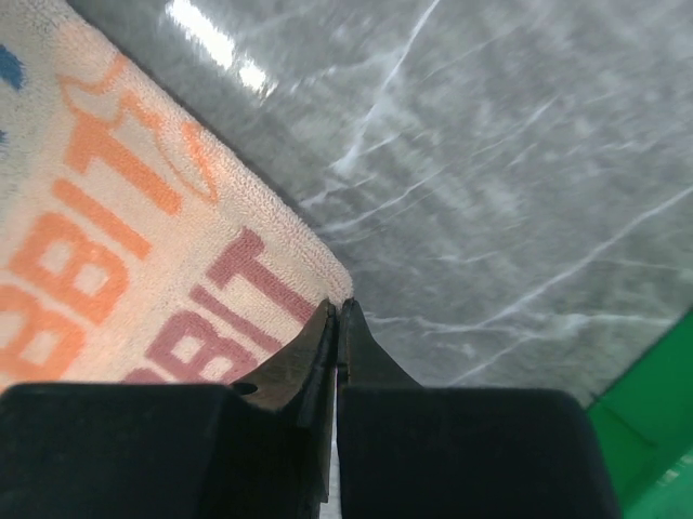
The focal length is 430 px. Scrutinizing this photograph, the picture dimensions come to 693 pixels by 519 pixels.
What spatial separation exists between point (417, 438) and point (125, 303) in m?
0.19

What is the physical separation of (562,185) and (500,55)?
65mm

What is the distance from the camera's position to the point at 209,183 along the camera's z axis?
16.9cm

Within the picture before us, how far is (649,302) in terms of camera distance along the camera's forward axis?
0.717 ft

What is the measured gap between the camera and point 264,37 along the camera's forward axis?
0.537ft

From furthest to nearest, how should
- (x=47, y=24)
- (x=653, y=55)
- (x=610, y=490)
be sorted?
(x=653, y=55) > (x=47, y=24) > (x=610, y=490)

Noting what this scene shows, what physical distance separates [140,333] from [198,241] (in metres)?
0.05

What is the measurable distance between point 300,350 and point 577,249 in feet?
0.54

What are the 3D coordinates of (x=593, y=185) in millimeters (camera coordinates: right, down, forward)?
(112, -34, 198)

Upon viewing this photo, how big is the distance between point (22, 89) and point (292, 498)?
6.98 inches

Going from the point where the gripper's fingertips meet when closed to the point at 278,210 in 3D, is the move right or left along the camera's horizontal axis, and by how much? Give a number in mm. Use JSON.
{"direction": "left", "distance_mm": 25}

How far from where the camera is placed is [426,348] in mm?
209

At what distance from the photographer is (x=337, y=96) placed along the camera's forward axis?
0.568 feet

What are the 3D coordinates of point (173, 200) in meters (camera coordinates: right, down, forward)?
(-0.073, -0.023, 0.172)

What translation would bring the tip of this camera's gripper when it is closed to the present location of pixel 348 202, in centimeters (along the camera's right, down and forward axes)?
(0.2, -4.2, 3.6)

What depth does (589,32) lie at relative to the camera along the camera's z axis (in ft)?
0.59

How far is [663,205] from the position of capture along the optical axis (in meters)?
0.20

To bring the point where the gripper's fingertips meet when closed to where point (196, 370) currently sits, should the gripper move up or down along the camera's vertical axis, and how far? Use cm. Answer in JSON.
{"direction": "down", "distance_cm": 3.4}

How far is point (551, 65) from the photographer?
181 mm

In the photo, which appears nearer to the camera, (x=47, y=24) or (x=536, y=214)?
(x=47, y=24)

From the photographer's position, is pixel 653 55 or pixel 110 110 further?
pixel 653 55

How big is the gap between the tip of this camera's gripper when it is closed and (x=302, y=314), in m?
0.04

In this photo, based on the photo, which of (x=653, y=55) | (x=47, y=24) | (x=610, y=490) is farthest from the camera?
(x=653, y=55)

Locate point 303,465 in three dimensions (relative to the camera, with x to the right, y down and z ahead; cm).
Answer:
(-0.7, 3.0, 6.1)

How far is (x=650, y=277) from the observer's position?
215 mm

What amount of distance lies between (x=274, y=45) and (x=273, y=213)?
0.214 feet

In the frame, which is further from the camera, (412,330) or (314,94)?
(412,330)
